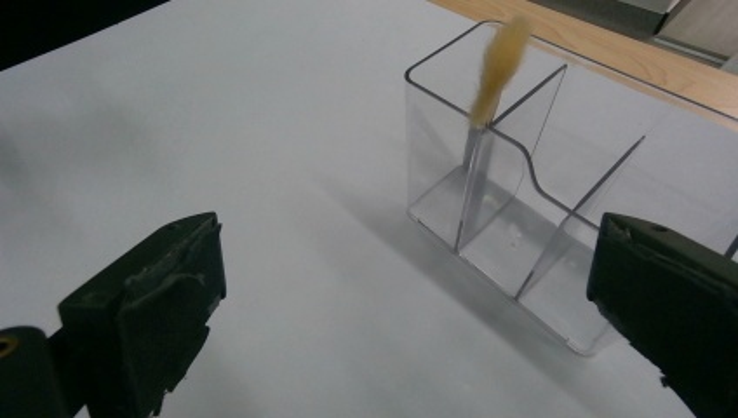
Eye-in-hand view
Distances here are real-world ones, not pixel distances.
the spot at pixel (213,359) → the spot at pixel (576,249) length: 7.2 inches
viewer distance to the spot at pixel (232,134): 11.7 inches
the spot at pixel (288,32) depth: 14.8 inches
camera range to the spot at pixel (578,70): 12.0 inches
